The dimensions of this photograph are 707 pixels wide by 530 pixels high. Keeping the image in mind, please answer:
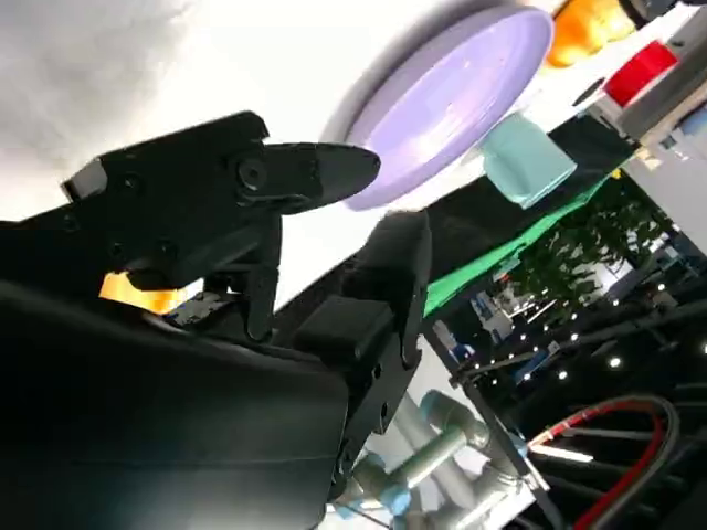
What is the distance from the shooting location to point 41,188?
179 millimetres

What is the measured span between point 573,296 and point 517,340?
3.151 feet

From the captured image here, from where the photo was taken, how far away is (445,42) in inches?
9.51

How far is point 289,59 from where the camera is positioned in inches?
8.03

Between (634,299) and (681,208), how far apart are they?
262.1 cm

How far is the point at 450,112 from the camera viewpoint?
37.4cm

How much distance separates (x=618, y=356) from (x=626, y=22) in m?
5.080

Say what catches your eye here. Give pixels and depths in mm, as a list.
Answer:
- plate (453, 95): 351 mm
- mug (528, 161): 493 mm

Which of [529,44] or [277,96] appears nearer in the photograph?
[277,96]

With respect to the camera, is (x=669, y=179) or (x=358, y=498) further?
(x=669, y=179)

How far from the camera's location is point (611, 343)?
4.594 metres

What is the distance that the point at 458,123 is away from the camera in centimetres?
39.6

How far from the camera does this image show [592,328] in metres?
4.690

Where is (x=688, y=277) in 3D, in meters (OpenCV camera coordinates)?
(3.284, 0.086, 4.203)

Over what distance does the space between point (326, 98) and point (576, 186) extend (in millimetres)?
970

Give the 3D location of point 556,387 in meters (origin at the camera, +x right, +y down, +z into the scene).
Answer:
(2.303, 1.350, 4.906)

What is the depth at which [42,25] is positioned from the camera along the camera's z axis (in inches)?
5.06

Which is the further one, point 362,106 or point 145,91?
point 362,106
